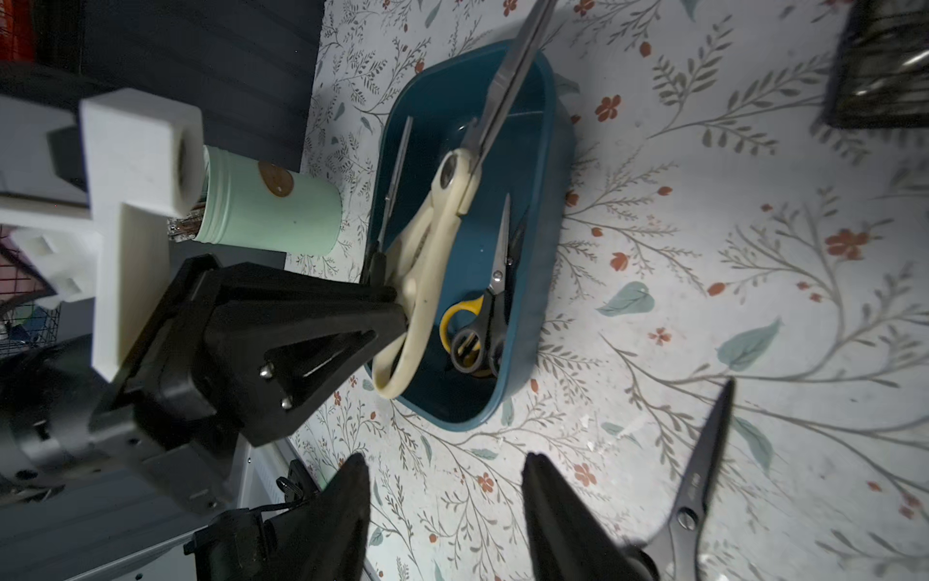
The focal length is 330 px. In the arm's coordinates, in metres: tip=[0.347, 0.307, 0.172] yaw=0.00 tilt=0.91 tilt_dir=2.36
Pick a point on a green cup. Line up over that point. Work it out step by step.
Green cup: at (272, 208)
Going straight down, the gripper lands at: (617, 394)
Error right in the picture ~ -0.350 m
Error up in the picture ~ 0.172 m
Picture right, in the arm's axes = (cos(yaw), sin(yaw)) = (cos(0.00), sin(0.00)) = (1.000, 0.000)
Picture up, in the arm's axes = (-sin(yaw), cos(yaw)) = (0.000, 1.000)
Move = error right * picture right + error up * picture up = -0.350 * (1.000, 0.000) + 0.172 * (0.000, 1.000) = (-0.350, 0.172) m
New position = tip + move = (0.347, 0.307) + (-0.350, 0.172) = (-0.003, 0.479) m
Length of the move = sqrt((-0.350)**2 + 0.172**2) = 0.390 m
Lined up before the move (within 0.02 m)? 0.390 >= 0.02, so no
